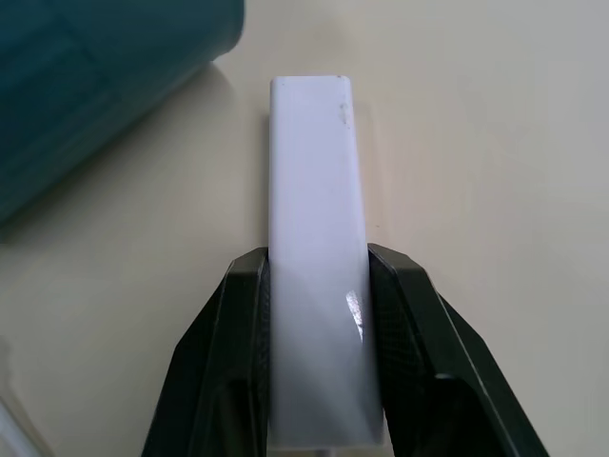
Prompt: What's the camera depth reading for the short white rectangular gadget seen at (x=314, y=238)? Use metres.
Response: 0.086 m from the camera.

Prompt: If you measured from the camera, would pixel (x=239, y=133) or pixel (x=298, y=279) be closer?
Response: It looks like pixel (x=298, y=279) is nearer.

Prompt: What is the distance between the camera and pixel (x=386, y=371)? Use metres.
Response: Around 0.070 m.

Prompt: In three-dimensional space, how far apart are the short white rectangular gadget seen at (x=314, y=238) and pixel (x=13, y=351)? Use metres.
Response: Roughly 0.079 m in a straight line.

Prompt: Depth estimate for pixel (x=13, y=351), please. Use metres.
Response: Roughly 0.091 m.

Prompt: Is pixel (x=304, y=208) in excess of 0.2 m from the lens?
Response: No.

